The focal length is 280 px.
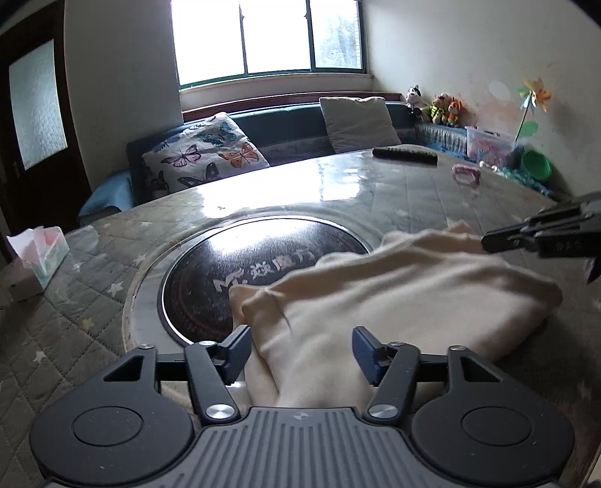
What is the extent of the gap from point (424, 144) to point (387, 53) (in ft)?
3.922

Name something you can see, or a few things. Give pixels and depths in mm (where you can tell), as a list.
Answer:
- cream garment (394, 293): 218 mm
- black remote (406, 155): 595 mm
- pink ring (466, 173)
- tissue box (38, 259)
- table (94, 300): 256 mm

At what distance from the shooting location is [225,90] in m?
2.040

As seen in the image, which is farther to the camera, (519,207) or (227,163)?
(227,163)

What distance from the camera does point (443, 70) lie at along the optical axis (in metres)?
1.717

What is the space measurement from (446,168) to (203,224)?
51.6 centimetres

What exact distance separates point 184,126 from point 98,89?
2.342 feet

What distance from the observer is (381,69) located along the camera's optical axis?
7.689 ft

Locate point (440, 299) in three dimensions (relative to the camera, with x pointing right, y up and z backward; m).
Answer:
(0.111, -0.029, -0.203)

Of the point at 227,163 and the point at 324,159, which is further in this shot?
the point at 227,163

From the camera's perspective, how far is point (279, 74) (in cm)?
216.3

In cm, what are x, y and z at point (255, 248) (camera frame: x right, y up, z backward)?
(-5.5, 1.7, -32.1)

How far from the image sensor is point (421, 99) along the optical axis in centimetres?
204.2

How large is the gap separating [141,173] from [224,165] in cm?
54.0

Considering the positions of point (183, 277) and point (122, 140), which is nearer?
point (183, 277)

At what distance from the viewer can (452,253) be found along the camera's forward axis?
251 millimetres

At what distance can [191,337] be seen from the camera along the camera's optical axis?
21.9cm

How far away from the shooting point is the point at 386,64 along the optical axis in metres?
2.257
